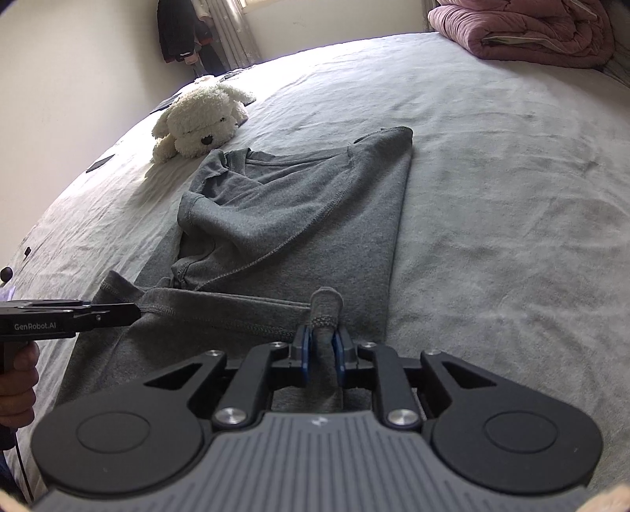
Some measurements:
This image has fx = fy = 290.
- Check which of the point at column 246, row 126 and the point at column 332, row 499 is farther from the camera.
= point at column 246, row 126
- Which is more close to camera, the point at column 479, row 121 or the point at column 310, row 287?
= point at column 310, row 287
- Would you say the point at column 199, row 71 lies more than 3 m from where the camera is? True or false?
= False
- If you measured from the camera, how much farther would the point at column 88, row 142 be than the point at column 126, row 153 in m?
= 0.610
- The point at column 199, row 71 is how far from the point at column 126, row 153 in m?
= 1.913
